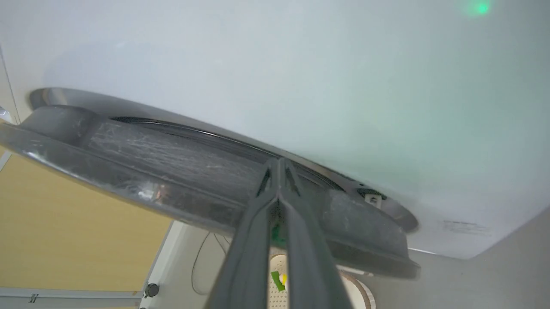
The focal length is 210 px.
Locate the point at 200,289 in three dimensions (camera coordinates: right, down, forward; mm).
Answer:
(-317, 600, 899)

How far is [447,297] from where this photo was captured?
0.451 meters

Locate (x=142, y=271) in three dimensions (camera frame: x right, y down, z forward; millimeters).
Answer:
(-647, 593, 1023)

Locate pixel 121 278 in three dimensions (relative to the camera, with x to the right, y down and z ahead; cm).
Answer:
(-71.2, 59.7, 96.1)

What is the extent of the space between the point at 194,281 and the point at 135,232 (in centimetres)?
36.5

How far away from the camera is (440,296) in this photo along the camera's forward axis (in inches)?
18.02

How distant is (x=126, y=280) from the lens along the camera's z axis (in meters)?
0.978

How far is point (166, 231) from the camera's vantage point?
1089mm

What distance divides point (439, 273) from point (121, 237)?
1.190 metres

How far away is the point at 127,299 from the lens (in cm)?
100.3

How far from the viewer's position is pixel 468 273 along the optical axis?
44.1 centimetres

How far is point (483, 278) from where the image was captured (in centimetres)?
42.7

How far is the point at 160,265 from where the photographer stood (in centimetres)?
108.5

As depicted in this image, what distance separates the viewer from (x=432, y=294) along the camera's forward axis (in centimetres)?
46.7

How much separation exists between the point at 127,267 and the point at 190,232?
30.9 cm

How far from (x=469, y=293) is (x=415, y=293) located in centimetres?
10.7
